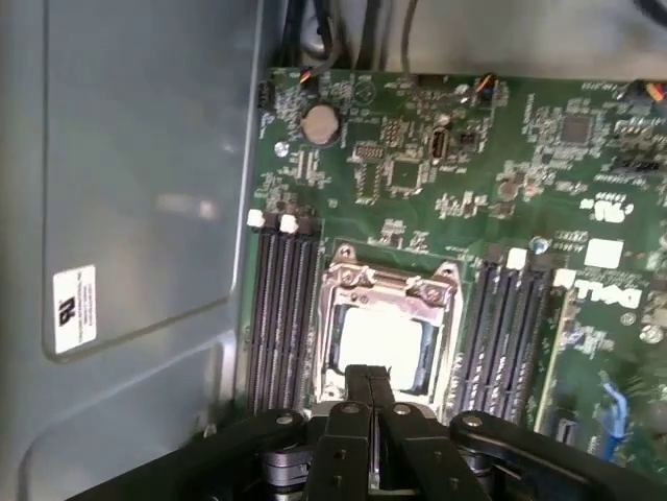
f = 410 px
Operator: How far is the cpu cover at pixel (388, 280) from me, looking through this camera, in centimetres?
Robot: Somewhere near 21.7 centimetres.
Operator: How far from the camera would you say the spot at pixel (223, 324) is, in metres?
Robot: About 0.246 metres from the camera.
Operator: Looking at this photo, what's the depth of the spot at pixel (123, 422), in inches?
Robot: Close to 7.4 inches.
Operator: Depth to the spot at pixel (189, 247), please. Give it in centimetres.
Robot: It's roughly 20.5 centimetres from the lens.
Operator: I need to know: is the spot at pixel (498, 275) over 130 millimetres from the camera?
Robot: Yes
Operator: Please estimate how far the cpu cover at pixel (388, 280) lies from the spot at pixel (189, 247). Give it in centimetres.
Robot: approx 10.3 centimetres
